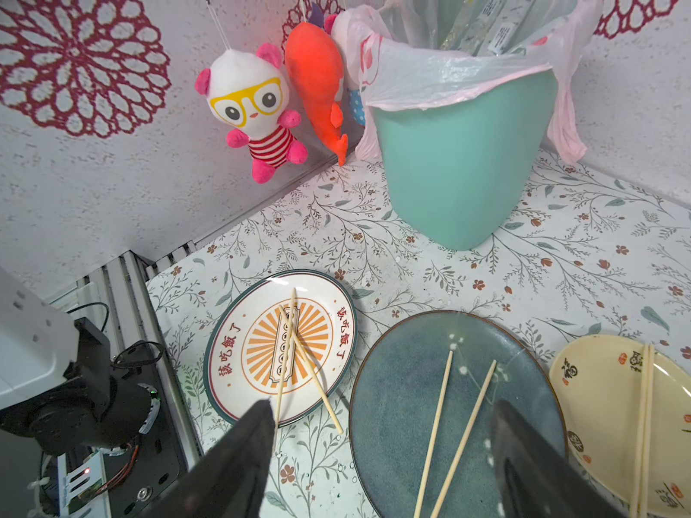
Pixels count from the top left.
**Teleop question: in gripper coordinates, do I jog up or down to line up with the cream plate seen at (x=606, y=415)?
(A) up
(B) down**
(B) down

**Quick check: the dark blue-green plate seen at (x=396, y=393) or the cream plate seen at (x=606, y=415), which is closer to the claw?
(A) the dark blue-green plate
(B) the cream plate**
(A) the dark blue-green plate

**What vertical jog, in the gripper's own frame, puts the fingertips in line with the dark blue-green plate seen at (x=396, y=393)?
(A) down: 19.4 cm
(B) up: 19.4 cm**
(A) down: 19.4 cm

